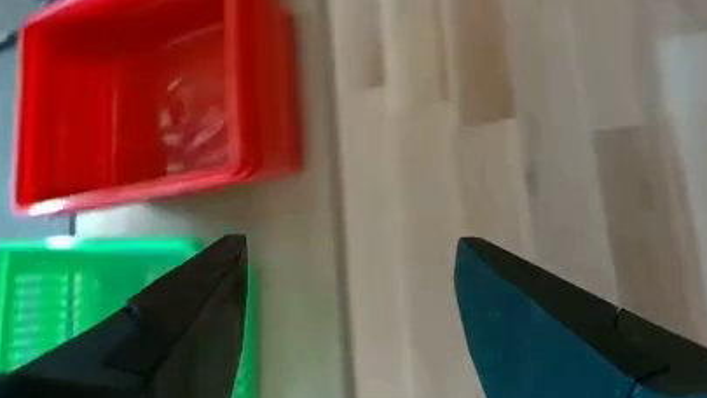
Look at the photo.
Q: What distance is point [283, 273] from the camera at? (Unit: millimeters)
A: 287
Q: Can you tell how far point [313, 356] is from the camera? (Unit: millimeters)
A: 275
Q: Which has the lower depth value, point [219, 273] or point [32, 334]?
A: point [219, 273]
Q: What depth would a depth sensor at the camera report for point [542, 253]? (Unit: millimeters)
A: 373
